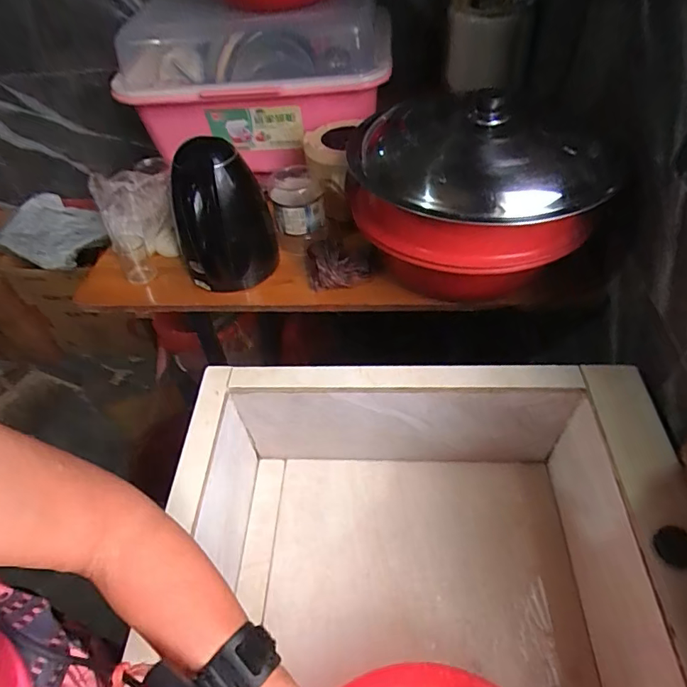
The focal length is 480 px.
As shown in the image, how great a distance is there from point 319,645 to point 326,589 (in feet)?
0.207

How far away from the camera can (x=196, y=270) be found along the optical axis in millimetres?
736

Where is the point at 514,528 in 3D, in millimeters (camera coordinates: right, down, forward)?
(239, 257, 664)

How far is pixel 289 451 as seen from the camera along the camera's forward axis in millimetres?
722

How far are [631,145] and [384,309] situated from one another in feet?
1.250

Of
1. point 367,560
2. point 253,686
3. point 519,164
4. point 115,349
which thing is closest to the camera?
point 253,686

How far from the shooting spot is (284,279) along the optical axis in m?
0.767

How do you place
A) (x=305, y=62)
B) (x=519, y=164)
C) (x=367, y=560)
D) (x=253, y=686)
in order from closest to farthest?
(x=253, y=686)
(x=519, y=164)
(x=367, y=560)
(x=305, y=62)

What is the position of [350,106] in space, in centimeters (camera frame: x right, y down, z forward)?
(1.3, -40.8, 82.1)

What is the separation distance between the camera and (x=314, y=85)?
74.8cm

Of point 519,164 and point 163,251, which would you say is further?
point 163,251

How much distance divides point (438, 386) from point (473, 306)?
18.1cm

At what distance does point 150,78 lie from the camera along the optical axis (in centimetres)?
87.9

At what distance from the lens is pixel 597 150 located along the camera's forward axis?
60.3cm

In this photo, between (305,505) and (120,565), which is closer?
(120,565)

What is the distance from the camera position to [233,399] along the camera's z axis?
2.092 feet

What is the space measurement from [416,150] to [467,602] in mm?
588

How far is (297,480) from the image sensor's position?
2.316ft

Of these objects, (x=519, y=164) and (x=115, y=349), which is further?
(x=115, y=349)

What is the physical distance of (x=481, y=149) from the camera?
22.68 inches

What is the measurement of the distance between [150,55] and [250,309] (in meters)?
0.471

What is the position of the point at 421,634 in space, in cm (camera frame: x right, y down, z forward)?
(9.6, 35.5, 58.2)

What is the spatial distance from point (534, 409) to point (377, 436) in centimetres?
21.5
